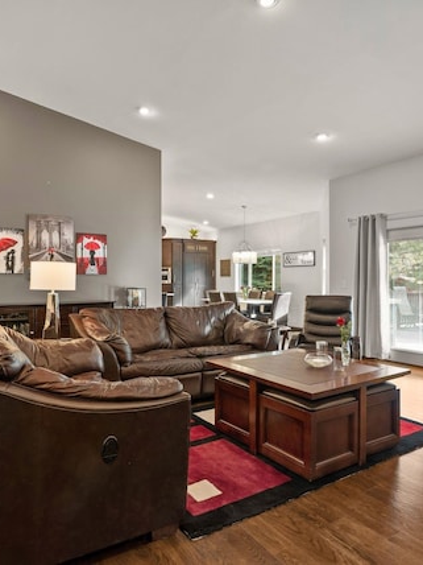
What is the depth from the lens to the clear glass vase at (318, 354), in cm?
306.5
